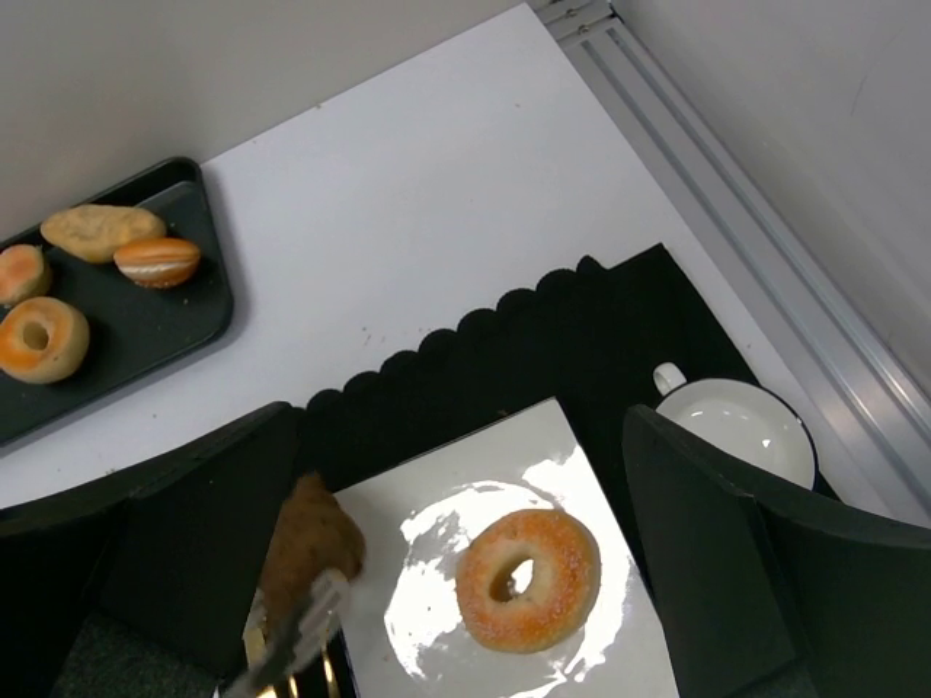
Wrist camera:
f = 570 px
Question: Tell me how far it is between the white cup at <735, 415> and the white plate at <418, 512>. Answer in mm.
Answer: 235 millimetres

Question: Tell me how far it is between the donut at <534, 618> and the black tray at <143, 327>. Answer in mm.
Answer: 461 millimetres

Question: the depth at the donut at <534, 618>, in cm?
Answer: 35.7 centimetres

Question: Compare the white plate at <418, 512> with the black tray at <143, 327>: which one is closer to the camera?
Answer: The white plate

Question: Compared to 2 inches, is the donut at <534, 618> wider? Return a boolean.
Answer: True

